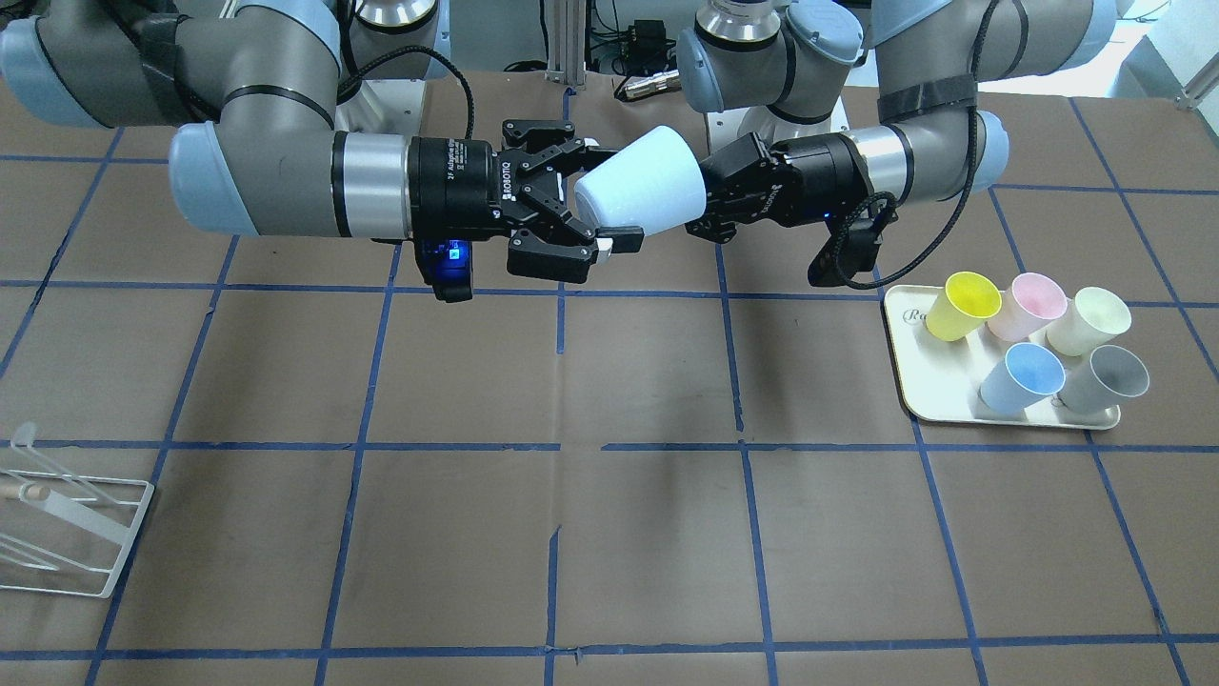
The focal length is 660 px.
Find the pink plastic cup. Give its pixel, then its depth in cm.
(1032, 300), 94.3 cm
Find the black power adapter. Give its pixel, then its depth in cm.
(647, 50), 222.2 cm
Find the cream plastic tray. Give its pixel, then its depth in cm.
(939, 381), 91.8 cm
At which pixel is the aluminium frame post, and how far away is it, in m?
(566, 19), 1.094 m
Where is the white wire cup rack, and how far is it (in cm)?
(62, 532), 76.9 cm
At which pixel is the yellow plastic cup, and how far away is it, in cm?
(960, 309), 89.9 cm
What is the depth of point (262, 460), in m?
0.828
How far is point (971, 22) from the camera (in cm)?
56.2
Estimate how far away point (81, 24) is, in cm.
46.5
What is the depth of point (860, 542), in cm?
80.7
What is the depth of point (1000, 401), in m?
0.878
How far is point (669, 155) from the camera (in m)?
0.498
